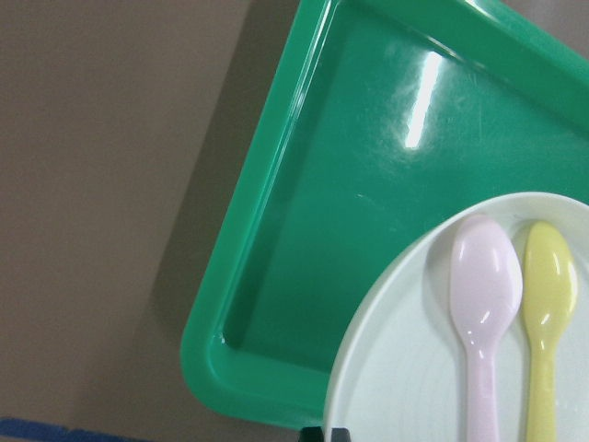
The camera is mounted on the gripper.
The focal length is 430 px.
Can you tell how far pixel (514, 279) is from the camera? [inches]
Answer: 6.4 inches.
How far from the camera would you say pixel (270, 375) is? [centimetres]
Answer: 24.0 centimetres.
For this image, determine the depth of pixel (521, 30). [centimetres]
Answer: 25.1 centimetres.
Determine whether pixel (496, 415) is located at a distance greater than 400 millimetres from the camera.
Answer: Nope.
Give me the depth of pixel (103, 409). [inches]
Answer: 8.6 inches.
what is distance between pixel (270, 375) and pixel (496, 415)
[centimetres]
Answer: 11.9 centimetres.
